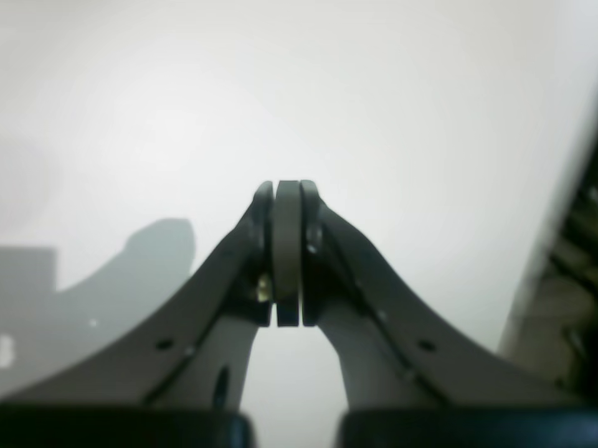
dist the surface at (x=103, y=191) to the surface at (x=168, y=87)	0.066 m
the surface at (x=103, y=191) observed depth	0.183 m
3D dist the surface at (x=185, y=64) to the surface at (x=190, y=150)	0.047 m
